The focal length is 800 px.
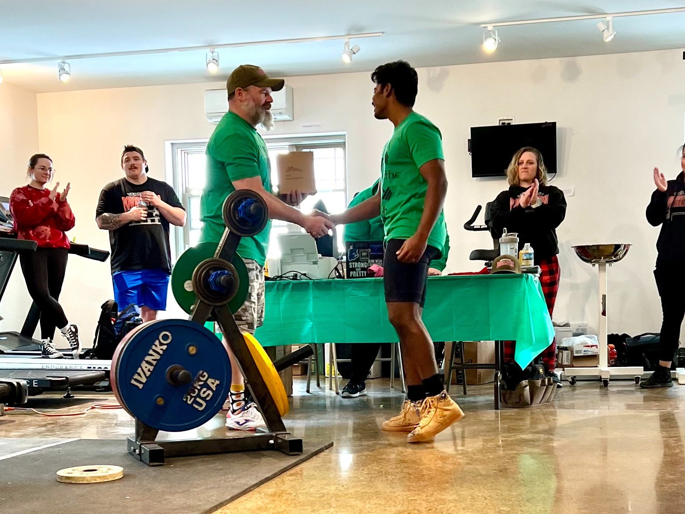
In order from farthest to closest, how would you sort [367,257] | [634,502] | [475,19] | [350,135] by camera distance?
1. [350,135]
2. [475,19]
3. [367,257]
4. [634,502]

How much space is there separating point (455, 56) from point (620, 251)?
282cm

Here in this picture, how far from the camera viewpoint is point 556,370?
5.72m

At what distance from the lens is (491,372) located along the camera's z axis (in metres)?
5.81

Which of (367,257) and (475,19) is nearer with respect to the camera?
(367,257)

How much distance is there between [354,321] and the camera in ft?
13.9

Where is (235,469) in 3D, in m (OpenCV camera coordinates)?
(-0.34, 0.68, 2.58)

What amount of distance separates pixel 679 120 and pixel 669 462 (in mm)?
5400

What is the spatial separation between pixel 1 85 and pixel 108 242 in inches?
74.4

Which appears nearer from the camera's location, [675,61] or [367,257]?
[367,257]

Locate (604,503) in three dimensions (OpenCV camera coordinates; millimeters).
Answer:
(697, 656, 2140)

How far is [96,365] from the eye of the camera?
515cm

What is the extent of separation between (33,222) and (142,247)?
109 cm

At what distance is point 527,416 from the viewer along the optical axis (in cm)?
386

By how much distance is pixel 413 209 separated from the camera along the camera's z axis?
3.21m

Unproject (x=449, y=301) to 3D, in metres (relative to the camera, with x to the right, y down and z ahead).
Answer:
(0.55, 0.23, 4.12)

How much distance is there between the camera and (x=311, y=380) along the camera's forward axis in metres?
6.20

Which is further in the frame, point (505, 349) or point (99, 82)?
point (99, 82)

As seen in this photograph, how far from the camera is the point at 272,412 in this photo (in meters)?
2.93

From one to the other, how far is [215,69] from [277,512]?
555cm

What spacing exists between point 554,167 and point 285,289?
3.93 m

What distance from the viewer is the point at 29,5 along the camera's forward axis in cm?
592

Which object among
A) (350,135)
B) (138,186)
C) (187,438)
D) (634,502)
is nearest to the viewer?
(634,502)
